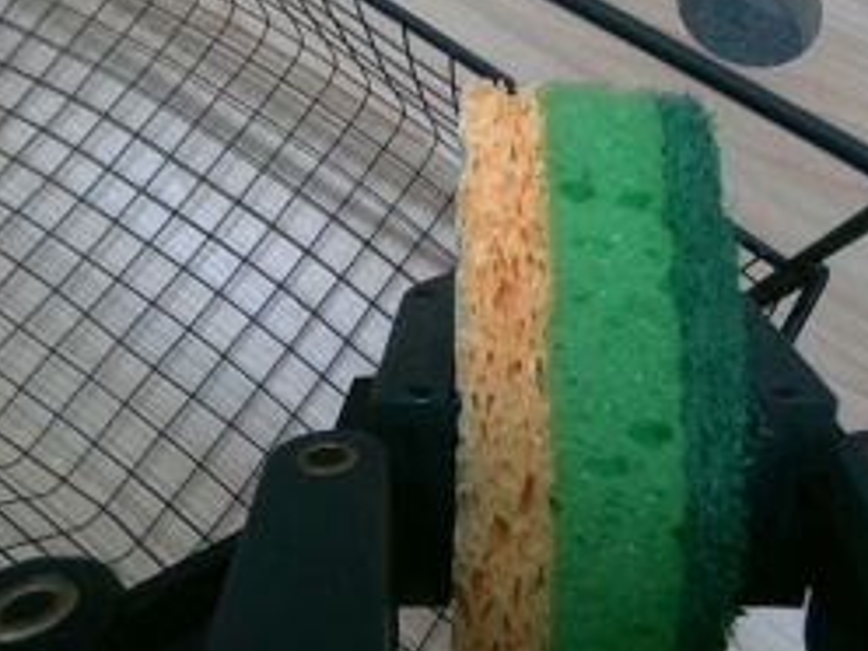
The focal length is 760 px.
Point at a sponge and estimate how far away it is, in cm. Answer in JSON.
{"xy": [596, 271], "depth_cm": 7.3}
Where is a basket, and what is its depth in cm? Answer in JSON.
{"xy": [57, 348], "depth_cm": 21.2}
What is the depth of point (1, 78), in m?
0.24
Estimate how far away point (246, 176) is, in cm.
23.0
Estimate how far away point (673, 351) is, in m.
0.07
